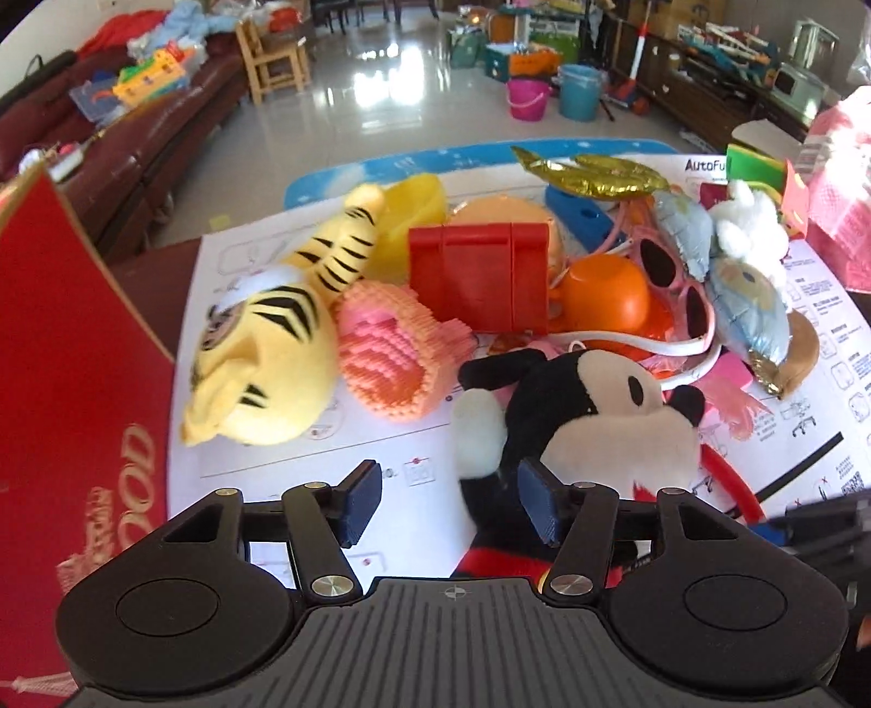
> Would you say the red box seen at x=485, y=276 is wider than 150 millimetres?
No.
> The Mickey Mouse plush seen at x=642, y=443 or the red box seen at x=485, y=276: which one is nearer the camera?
The Mickey Mouse plush.
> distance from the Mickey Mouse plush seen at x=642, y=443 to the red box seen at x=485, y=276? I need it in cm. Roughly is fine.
About 17 centimetres.
